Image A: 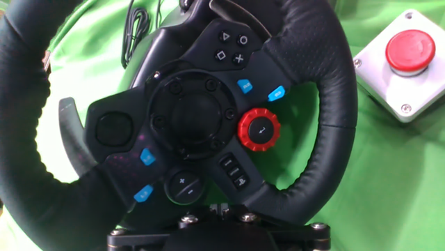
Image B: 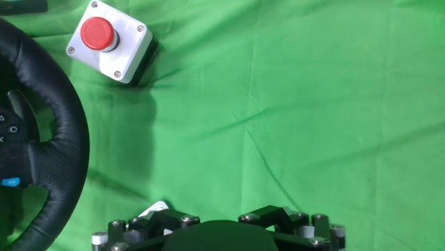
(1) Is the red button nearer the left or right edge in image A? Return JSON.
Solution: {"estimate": "right"}
